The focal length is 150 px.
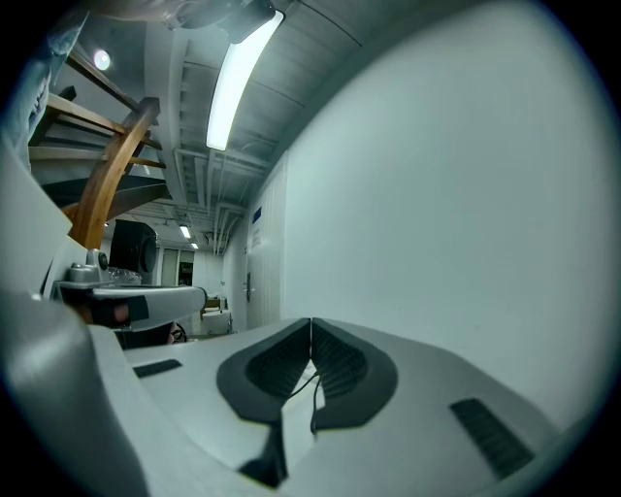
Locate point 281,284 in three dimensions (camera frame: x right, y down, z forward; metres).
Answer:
(-0.176, 0.222, 0.828)

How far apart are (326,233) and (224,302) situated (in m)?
3.63

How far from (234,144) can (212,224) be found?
2.23m

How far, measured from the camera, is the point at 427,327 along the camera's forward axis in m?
0.26

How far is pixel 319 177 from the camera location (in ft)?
2.14

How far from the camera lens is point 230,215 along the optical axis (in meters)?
2.21

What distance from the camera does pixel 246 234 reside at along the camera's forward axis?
1750mm

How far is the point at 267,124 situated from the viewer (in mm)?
1061

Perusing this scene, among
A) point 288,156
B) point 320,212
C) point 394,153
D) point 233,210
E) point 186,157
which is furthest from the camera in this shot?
point 233,210

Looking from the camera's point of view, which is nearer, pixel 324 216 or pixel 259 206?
pixel 324 216

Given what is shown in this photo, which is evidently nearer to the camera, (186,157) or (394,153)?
(394,153)

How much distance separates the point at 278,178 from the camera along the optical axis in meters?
1.06

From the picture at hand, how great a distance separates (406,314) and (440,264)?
5.78 inches

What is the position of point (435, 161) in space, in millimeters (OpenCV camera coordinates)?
(308, -213, 273)

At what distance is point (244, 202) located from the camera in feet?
6.69

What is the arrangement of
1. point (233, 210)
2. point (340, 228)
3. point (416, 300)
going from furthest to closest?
1. point (233, 210)
2. point (340, 228)
3. point (416, 300)

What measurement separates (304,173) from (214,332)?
326.1 cm

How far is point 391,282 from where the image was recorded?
0.35 metres

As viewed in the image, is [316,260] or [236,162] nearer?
[316,260]

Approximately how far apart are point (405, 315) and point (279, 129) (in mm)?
1591

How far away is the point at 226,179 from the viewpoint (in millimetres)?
1550

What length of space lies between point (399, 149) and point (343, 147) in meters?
0.26

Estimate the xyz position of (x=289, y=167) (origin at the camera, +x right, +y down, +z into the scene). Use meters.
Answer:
(-0.155, -0.546, 0.933)
